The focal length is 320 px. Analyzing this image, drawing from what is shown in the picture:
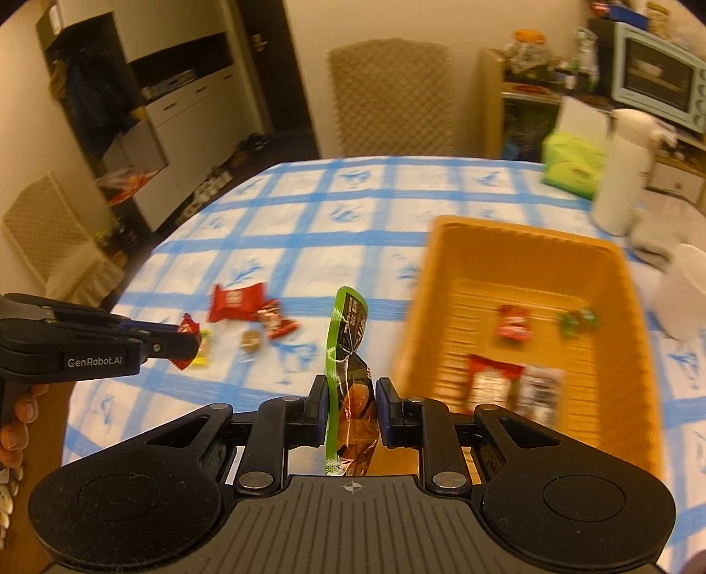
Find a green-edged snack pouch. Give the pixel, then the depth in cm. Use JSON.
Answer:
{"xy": [349, 375], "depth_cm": 13.6}

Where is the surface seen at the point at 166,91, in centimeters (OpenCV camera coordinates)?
(-147.8, -170.1, 190.8)

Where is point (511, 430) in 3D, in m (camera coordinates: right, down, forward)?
(0.043, 0.034, 0.077)

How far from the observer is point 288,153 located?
2595 millimetres

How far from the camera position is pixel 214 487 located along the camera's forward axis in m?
0.052

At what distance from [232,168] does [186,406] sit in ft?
8.877

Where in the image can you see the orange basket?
(636,353)

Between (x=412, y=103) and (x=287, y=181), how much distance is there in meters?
0.707

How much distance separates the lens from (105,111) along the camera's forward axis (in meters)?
1.383

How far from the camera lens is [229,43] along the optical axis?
84.67 inches

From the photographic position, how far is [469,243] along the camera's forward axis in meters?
0.328

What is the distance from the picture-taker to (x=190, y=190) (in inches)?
86.75

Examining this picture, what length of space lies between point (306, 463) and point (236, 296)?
0.201 m

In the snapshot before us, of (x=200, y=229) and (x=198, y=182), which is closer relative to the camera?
(x=200, y=229)

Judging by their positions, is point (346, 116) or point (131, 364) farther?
point (346, 116)

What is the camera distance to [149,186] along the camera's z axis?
5.964 ft

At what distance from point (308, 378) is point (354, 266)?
0.154 metres

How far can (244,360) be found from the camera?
334mm

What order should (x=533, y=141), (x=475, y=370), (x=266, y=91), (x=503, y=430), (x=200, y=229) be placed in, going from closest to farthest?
(x=503, y=430) < (x=475, y=370) < (x=200, y=229) < (x=533, y=141) < (x=266, y=91)
